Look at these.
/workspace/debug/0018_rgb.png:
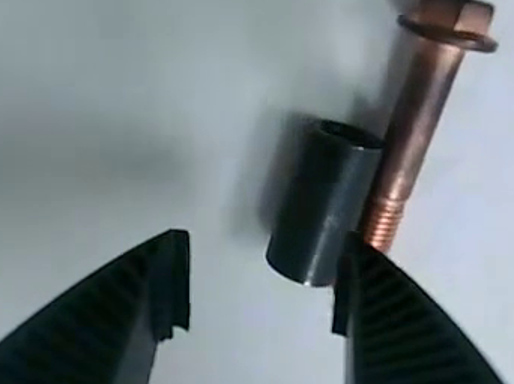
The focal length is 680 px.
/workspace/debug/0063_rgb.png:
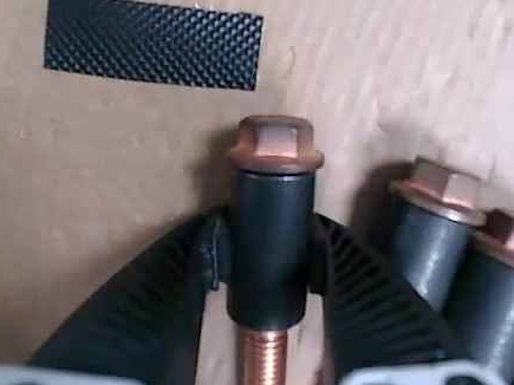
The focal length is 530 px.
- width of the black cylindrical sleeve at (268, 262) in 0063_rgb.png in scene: 1.7 centimetres
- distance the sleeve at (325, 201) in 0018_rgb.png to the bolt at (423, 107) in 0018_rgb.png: 2.9 centimetres
